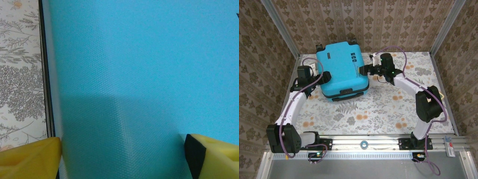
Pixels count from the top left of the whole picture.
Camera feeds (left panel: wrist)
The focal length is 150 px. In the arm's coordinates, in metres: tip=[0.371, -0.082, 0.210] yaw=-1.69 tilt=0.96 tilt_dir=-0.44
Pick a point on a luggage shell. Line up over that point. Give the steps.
Luggage shell: pixel (142, 67)
Where the gripper would land: (123, 142)
Offset right in the image ~ 0.010 m
Offset up in the image ~ 0.053 m
Image right, in the arm's axes = (cos(yaw), sin(yaw)) = (cos(-1.69), sin(-1.69)) = (-0.119, -0.993)
Image up, in the arm's axes = (-sin(yaw), cos(yaw)) = (0.993, -0.119)
Move = offset right * image right + offset up * image up = 0.010 * (-0.119, -0.993) + 0.053 * (0.993, -0.119) = (0.051, -0.016) m
Target = tip + move = (0.371, -0.082) + (0.051, -0.016) = (0.422, -0.098) m
Distance to move = sqrt(0.051**2 + (-0.016)**2) = 0.053 m
Lined up to begin with (within 0.02 m)? 0.053 >= 0.02, so no
